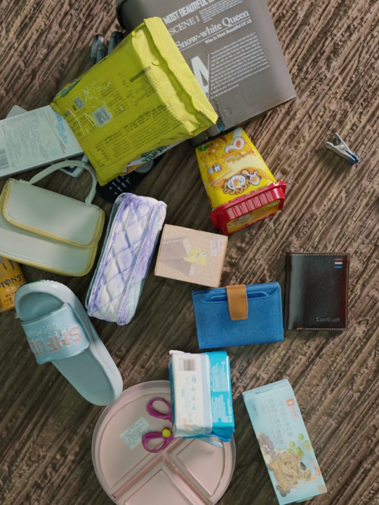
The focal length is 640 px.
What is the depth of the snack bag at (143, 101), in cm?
87.6
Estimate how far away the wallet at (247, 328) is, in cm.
97.7
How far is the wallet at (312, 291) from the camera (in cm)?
98.5
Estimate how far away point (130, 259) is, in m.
0.918
